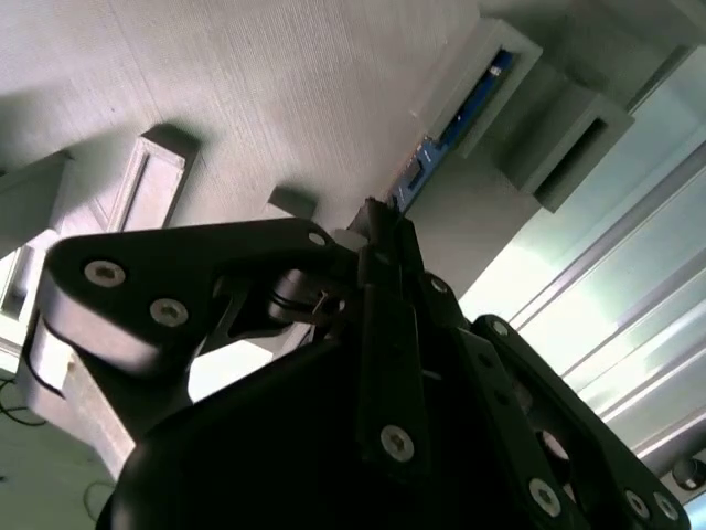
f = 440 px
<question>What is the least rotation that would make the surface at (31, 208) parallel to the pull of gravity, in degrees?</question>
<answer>9</answer>
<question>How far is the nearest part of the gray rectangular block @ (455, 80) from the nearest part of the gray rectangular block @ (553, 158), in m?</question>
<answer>0.02</answer>
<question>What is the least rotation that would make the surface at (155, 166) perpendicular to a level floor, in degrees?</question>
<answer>85</answer>
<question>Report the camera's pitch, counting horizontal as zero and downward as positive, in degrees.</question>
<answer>57</answer>
